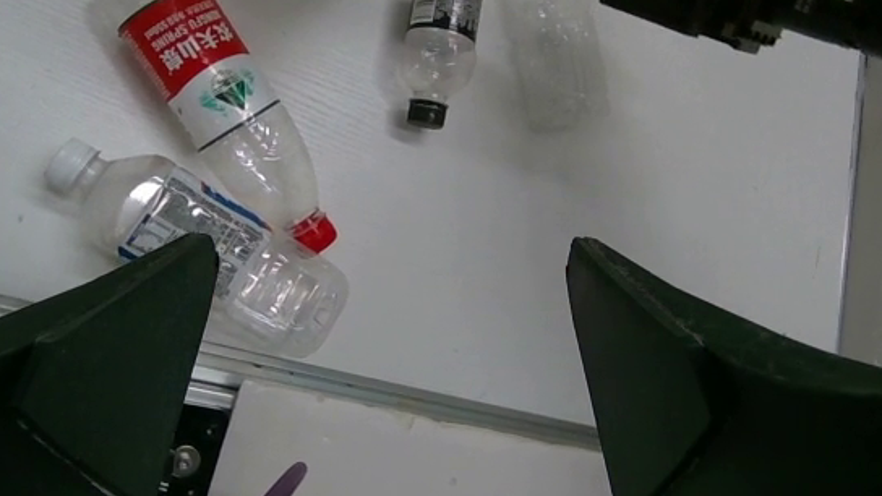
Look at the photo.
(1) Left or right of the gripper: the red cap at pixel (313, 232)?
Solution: Left.
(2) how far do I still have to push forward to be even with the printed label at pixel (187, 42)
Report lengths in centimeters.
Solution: 22.8 cm.
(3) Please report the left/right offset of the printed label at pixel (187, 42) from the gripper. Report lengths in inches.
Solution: Left: 5.3 in.
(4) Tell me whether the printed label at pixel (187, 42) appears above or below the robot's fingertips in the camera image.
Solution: Above.
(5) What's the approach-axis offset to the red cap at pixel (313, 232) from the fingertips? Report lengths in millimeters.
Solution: 167 mm.
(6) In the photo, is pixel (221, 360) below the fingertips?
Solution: Yes.
